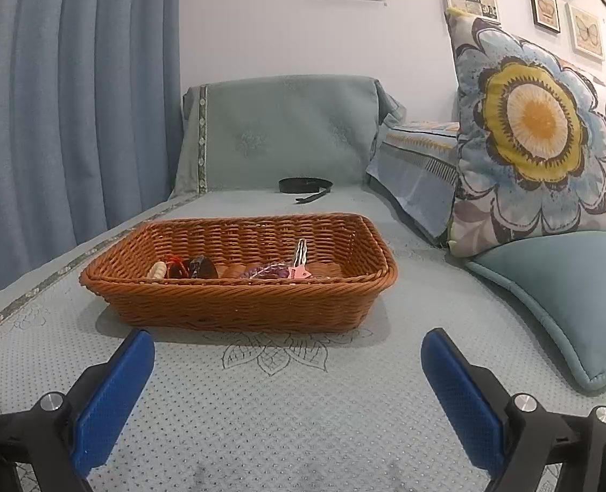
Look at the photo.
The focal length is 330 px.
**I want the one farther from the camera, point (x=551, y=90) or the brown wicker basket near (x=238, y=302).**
point (x=551, y=90)

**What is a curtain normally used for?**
A curtain is normally used to cover a window in order to block light or provide privacy.

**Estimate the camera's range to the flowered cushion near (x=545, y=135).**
336 mm

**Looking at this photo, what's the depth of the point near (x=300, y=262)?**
324 mm

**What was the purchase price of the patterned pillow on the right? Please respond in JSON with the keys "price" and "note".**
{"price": null, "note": "The price cannot be determined from the photo."}

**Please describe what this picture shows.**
The picture shows a woven basket holding a few small items on a pale, cloth-covered surface, with cushions to the right, a blue curtain to the left and two blue-padded gripper fingers in the foreground.

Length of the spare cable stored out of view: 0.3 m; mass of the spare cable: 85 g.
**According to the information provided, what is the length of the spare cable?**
0.3 m

